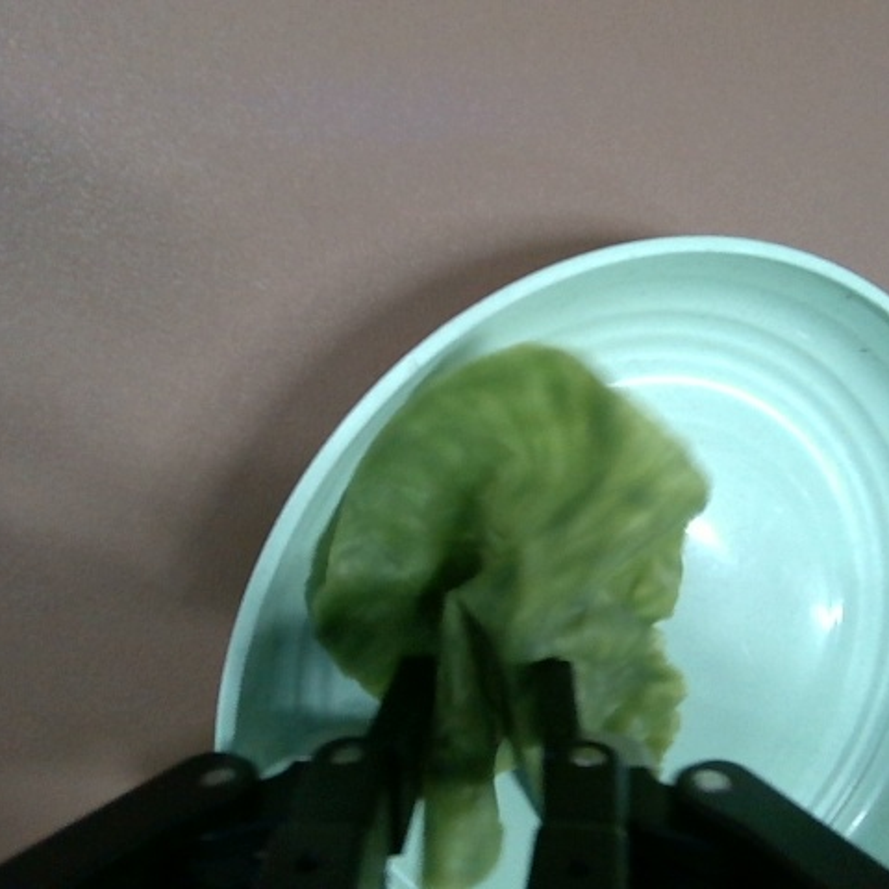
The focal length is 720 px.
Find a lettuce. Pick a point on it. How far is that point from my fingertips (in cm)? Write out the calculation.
Where the fingertips would meet: at (486, 723), depth ≈ 16.4 cm
Lettuce: at (526, 502), depth ≈ 14.5 cm
Ahead = object depth - fingertip depth = 14.5 - 16.4 = -1.9 cm
Right of the fingertips ≈ 0.9 cm
Down from the fingertips ≈ -5.2 cm
Straight-line distance = √(ahead² + right² + down²) = √((-1.9)² + 0.9² + (-5.2)²) = 5.6 cm
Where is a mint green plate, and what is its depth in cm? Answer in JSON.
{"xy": [858, 554], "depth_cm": 19.1}
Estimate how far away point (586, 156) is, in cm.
15.9
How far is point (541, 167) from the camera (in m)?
0.16
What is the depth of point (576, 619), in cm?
14.7
